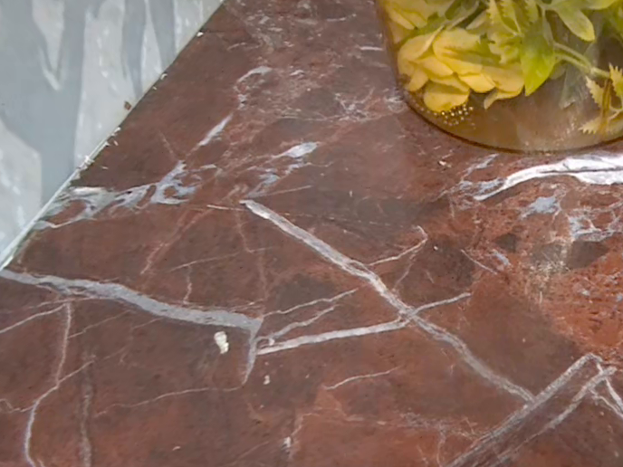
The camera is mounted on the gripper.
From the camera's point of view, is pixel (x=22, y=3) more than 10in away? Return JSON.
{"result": true}
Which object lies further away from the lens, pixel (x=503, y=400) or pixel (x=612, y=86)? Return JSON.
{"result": "pixel (x=612, y=86)"}
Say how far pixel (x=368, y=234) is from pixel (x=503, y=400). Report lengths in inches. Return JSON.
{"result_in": 3.3}
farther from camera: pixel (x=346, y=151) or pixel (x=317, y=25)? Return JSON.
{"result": "pixel (x=317, y=25)"}
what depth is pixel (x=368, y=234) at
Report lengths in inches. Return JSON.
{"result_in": 9.3}
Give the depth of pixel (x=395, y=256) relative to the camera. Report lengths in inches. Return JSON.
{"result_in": 8.9}
